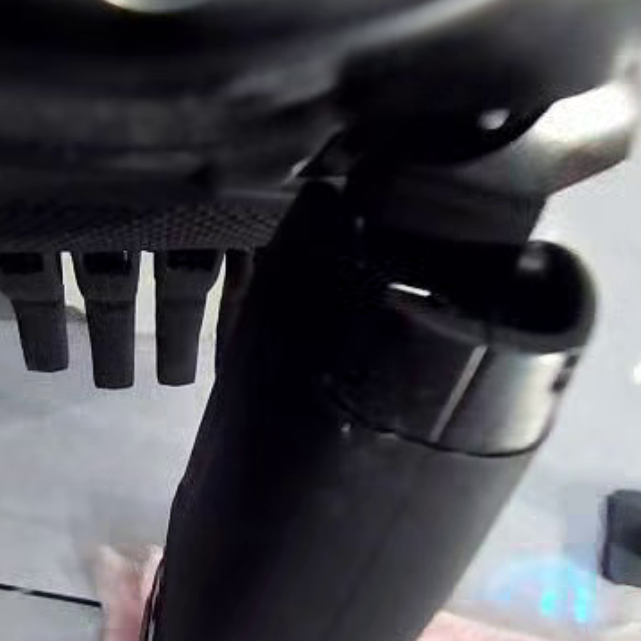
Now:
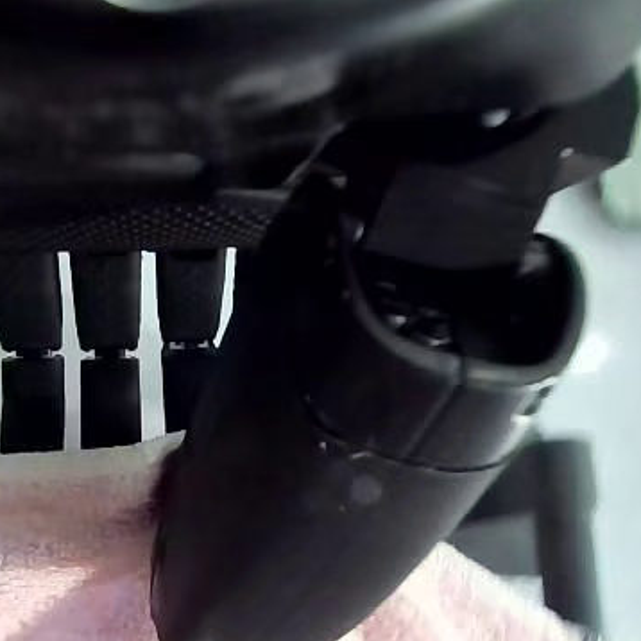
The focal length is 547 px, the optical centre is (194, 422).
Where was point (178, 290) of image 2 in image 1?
on the gripper
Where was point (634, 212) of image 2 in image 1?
out of view
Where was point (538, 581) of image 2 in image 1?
out of view
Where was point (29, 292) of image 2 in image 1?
on the gripper
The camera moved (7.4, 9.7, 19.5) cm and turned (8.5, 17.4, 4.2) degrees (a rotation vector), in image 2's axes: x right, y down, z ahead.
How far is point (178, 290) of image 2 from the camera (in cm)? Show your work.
Match in image 1: it moves with the camera, so can't triangulate
Depth by eye ~ 12.8 cm
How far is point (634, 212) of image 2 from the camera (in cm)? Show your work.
Match in image 1: out of view, so can't triangulate
Depth by eye ~ 23.4 cm
